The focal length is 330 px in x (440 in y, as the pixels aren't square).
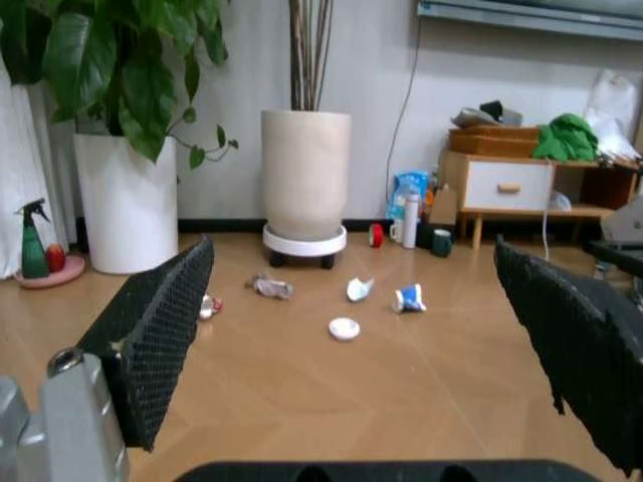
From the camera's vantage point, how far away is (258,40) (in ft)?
5.389

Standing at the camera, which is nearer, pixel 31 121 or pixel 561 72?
pixel 31 121

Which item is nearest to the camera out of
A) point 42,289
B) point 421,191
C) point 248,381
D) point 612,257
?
point 248,381

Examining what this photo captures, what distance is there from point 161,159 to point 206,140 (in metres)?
0.456

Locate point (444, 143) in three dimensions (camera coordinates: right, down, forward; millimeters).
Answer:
(734, -443, 1899)

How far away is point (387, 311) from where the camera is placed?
111.8 cm

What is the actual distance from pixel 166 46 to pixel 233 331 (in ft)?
3.891

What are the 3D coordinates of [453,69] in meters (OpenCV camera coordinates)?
(0.761, -0.742, 1.831)

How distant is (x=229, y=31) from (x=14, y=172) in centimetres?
100.3

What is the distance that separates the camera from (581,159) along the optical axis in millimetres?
1709

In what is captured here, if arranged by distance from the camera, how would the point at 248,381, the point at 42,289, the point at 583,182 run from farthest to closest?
the point at 583,182, the point at 42,289, the point at 248,381

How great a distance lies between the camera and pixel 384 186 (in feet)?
6.203

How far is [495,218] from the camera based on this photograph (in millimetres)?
2000

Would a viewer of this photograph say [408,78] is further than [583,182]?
No

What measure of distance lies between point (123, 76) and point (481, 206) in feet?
5.393

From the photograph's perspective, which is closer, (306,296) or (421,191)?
(306,296)

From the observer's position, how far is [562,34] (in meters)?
1.874

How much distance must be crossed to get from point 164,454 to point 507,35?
219.5 cm

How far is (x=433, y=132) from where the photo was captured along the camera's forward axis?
187.9 centimetres

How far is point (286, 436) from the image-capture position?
0.660 meters

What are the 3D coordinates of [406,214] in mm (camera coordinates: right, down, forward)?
(451, -113, 1689)

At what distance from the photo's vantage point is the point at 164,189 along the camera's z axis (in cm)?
130.4

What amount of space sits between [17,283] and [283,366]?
104.6 centimetres
